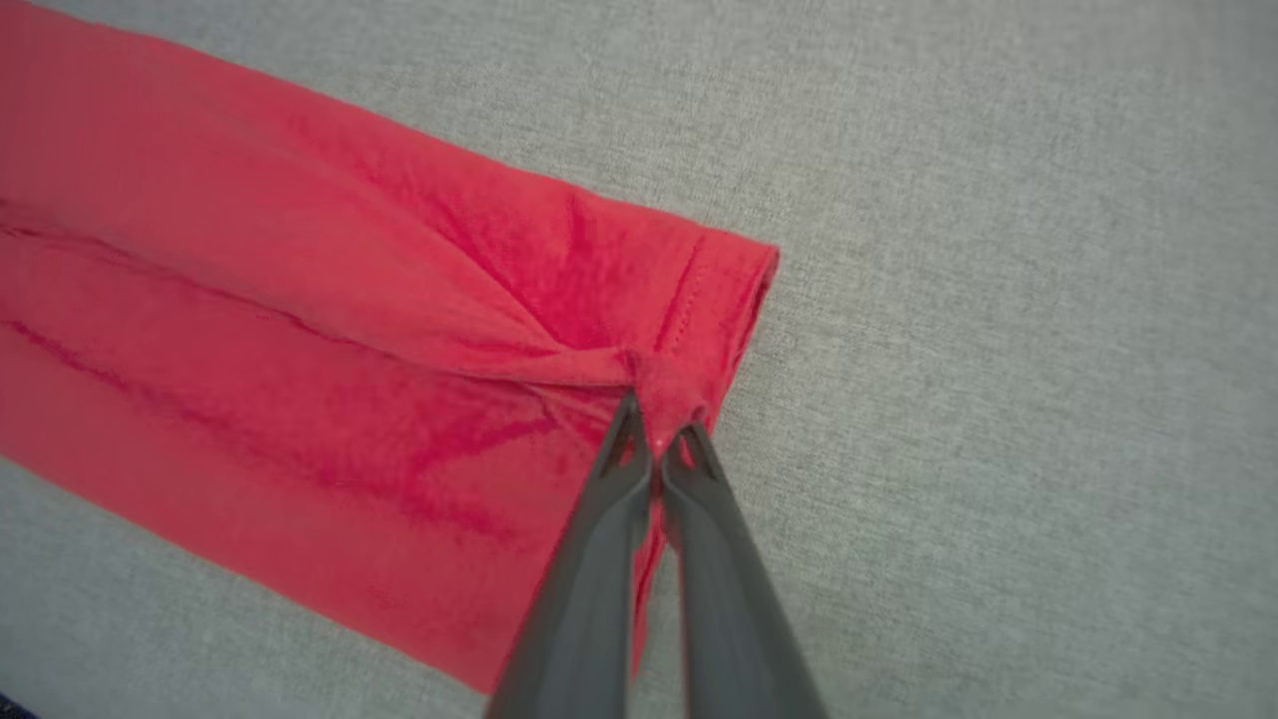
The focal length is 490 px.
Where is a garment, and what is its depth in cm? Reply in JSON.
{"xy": [339, 321], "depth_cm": 13.4}
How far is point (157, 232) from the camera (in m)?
0.14
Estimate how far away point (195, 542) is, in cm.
13.9
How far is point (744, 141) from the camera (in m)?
0.15
